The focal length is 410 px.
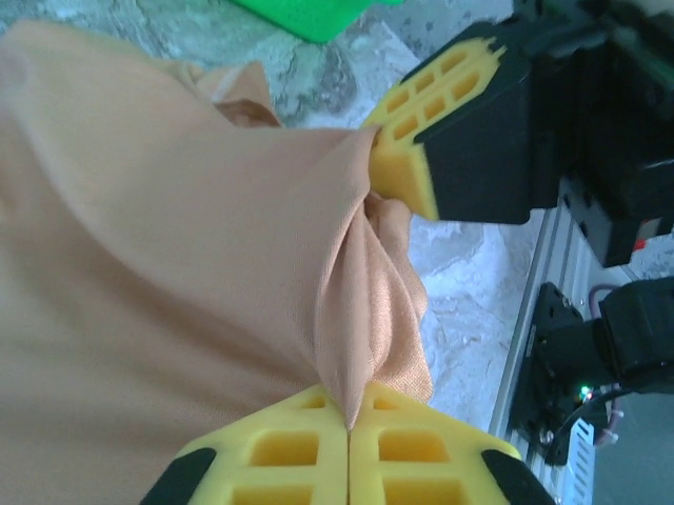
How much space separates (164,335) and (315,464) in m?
0.156

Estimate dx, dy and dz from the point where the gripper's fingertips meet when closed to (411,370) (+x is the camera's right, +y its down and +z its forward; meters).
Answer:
(0.015, -0.007, 0.005)

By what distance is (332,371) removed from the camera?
8.1 centimetres

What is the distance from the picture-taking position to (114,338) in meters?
0.195

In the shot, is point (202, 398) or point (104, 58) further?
point (104, 58)

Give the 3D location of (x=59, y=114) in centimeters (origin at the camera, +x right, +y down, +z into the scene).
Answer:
(-14.5, -7.1, 21.0)

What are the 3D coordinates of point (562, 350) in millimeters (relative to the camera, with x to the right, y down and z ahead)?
(213, 94, 396)

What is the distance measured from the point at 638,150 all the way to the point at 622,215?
20 millimetres

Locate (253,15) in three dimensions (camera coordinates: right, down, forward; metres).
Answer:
(-0.087, -0.233, 0.400)

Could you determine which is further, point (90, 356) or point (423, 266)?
point (423, 266)

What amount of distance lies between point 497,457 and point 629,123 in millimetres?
106

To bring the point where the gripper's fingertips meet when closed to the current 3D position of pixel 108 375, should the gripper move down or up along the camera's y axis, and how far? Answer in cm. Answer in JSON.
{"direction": "down", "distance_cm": 2.2}

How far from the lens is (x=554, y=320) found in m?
0.460

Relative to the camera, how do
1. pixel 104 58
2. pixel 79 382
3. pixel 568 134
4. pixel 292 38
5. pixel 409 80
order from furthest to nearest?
pixel 292 38 → pixel 104 58 → pixel 79 382 → pixel 409 80 → pixel 568 134

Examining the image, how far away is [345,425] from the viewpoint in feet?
0.232

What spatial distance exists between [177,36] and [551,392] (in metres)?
0.465

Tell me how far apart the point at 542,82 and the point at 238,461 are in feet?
0.410

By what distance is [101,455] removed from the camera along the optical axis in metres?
0.181

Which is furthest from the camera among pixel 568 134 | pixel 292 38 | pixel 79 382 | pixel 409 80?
pixel 292 38

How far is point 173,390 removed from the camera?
0.631ft

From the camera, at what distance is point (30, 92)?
0.683 ft

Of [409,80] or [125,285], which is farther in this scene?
[125,285]

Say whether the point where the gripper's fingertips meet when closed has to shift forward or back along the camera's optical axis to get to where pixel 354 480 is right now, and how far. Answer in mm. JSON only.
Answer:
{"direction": "back", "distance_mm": 36}

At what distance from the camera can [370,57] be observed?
1.597ft

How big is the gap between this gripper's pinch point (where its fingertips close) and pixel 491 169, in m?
0.091

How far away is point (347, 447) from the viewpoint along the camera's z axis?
64mm

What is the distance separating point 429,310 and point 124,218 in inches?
10.21
